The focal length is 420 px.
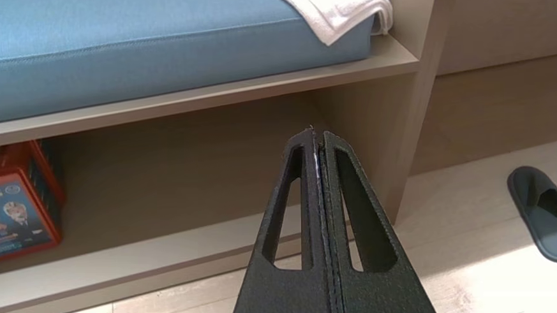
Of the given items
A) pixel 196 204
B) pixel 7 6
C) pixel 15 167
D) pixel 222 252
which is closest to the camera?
pixel 7 6

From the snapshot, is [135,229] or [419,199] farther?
[419,199]

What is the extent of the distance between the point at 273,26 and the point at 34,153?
1.779 feet

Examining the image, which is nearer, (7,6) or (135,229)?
(7,6)

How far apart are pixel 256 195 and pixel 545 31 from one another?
1.175 metres

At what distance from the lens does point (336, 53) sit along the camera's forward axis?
60.5cm

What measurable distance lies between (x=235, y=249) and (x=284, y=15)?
1.464ft

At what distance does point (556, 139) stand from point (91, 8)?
3.873 ft

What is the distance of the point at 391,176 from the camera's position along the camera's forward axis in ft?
2.623

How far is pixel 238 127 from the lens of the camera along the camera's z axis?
1059 mm

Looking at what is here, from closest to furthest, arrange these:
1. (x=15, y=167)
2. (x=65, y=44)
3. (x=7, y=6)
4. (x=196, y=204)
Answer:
(x=65, y=44), (x=7, y=6), (x=15, y=167), (x=196, y=204)

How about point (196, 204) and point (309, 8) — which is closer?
point (309, 8)

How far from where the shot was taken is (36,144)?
2.591ft

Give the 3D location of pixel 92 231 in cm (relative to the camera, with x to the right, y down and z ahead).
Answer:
(-37.0, 14.8, 82.4)

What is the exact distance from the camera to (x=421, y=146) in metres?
1.114

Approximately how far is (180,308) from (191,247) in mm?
115

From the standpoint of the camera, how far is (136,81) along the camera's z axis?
0.541 m

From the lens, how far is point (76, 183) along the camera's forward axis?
0.915m

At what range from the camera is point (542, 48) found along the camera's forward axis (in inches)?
56.14

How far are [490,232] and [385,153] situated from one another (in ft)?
1.092

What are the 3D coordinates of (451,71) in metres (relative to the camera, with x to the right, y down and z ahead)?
(0.574, -0.282, 1.371)

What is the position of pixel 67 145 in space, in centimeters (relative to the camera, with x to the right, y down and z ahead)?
(-51.1, -2.8, 101.0)

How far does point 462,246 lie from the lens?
88.1 centimetres
